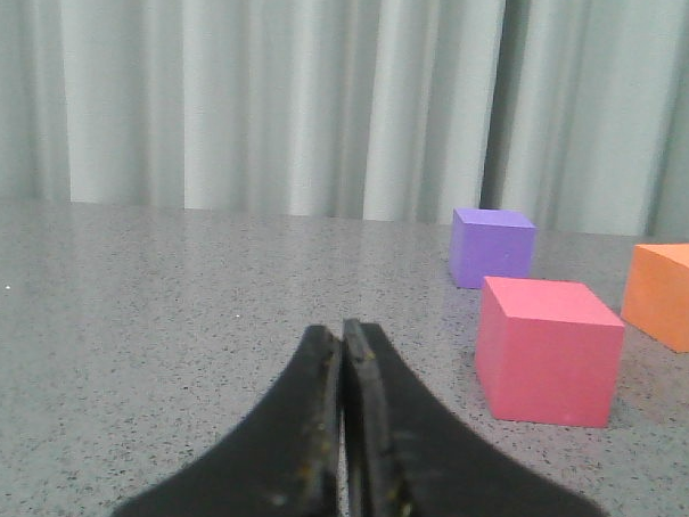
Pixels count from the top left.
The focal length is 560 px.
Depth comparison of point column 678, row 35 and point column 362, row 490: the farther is point column 678, row 35.
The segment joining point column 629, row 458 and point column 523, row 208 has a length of 473 millimeters.
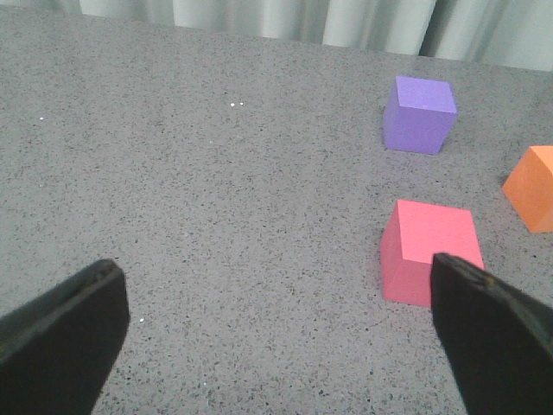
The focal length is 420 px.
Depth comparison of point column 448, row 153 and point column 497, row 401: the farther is point column 448, row 153.
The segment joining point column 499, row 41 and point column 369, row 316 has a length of 527 millimeters.
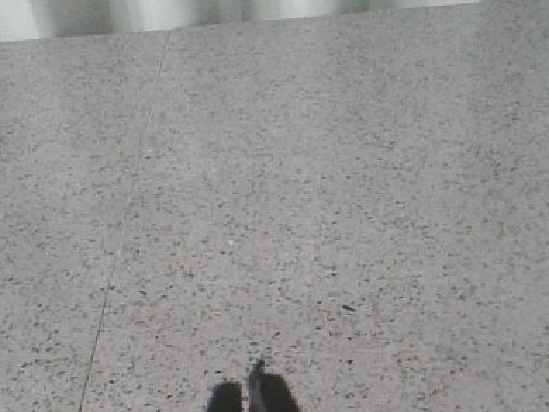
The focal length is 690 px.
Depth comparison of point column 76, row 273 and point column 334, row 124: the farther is point column 334, row 124.
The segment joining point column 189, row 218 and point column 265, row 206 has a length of 46 millimeters.
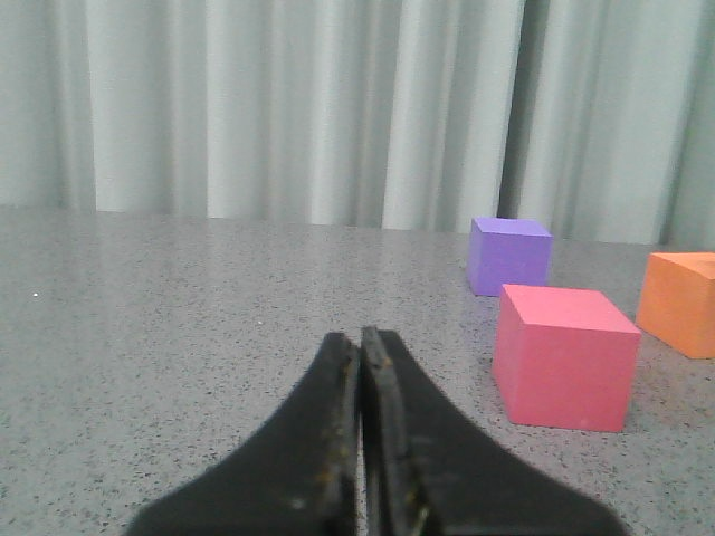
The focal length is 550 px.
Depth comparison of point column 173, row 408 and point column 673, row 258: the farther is point column 673, row 258.
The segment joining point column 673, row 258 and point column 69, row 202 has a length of 714 millimeters.
